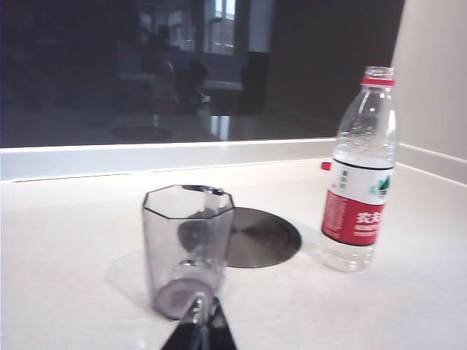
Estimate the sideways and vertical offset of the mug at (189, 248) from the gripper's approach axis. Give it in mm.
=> The gripper should go 33 mm to the left and 101 mm down.
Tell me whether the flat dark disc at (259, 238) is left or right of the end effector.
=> Right, no doubt.
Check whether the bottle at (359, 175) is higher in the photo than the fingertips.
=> Yes.
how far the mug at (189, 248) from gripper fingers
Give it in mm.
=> About 176 mm.
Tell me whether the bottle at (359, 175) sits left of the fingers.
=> no
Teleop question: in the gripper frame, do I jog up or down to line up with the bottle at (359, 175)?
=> It's down in the gripper's frame.
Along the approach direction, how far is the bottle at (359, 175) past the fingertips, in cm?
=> Something like 24.4 cm.
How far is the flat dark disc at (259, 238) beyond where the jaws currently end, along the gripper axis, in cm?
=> About 28.3 cm.
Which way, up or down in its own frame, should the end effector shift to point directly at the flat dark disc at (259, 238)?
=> The gripper should go down.
